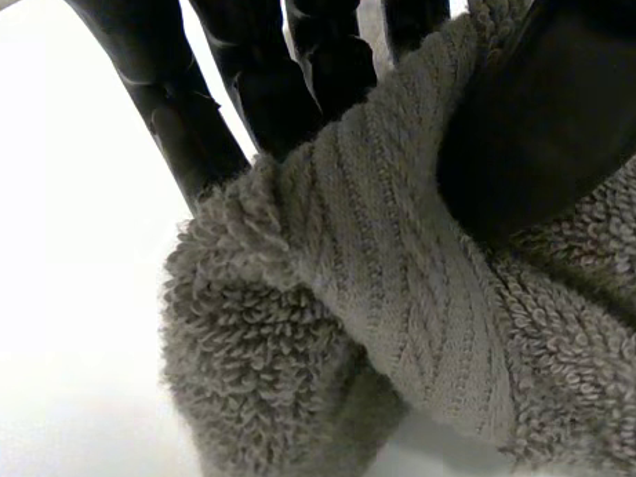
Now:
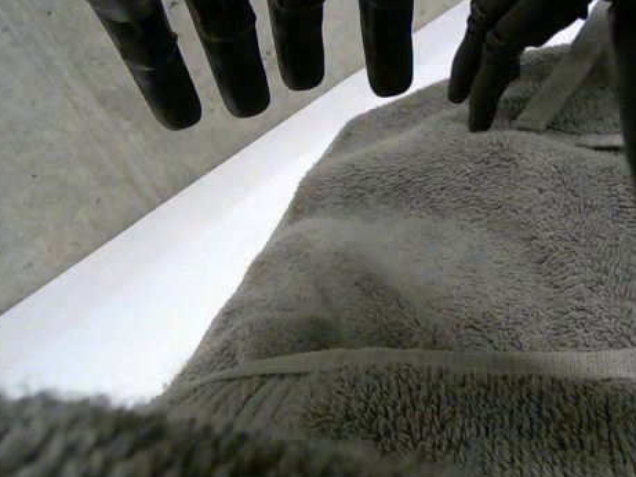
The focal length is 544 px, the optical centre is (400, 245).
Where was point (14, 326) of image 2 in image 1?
[5, 28]
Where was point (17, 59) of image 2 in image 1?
out of view
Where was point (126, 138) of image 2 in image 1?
out of view
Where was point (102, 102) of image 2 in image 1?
out of view
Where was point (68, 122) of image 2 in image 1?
out of view
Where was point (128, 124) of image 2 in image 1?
out of view
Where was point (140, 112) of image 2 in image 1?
out of view
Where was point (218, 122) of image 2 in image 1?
out of view
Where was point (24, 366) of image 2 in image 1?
[21, 63]
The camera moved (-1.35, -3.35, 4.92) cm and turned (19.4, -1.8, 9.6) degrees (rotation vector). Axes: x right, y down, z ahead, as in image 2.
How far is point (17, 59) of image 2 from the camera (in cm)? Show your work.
In image 1: out of view, so can't triangulate
Depth by eye ≈ 48.3 cm
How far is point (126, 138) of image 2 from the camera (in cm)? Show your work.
In image 1: out of view, so can't triangulate
Depth by eye ≈ 55.2 cm
